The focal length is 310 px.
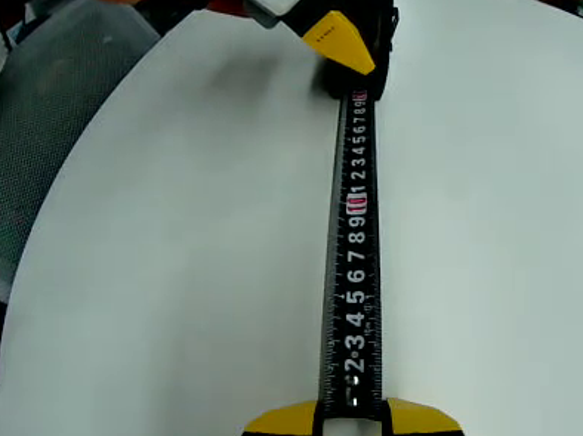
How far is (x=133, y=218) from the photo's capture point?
0.20 m

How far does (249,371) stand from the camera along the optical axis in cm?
13.3

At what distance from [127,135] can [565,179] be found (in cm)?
36.5

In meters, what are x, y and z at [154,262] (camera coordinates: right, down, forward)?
(-0.084, 0.024, 0.177)

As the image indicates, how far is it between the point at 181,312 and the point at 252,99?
174 mm

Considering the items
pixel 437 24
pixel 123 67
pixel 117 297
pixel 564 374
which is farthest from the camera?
pixel 123 67

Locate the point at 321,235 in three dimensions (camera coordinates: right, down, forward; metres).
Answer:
(0.016, 0.009, 0.165)

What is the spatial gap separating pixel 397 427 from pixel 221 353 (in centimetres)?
9.4

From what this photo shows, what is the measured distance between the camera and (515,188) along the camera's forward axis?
0.16 meters

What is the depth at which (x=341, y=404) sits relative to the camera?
0.10 meters

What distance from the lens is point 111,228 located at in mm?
201

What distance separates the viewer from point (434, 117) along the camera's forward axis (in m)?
0.20

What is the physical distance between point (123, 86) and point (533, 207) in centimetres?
44.4

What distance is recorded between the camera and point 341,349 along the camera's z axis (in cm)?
11.5

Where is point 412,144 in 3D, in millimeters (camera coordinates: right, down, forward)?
(77, -50, 191)

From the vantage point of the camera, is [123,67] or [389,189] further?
[123,67]

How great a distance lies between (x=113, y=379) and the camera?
0.14m

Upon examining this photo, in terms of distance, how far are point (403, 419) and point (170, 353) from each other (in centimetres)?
11.9

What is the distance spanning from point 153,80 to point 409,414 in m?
0.39

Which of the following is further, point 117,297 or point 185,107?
point 185,107

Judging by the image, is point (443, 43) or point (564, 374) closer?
point (564, 374)

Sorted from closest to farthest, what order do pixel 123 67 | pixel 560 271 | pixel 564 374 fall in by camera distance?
pixel 564 374
pixel 560 271
pixel 123 67

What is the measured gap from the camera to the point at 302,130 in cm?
21.4
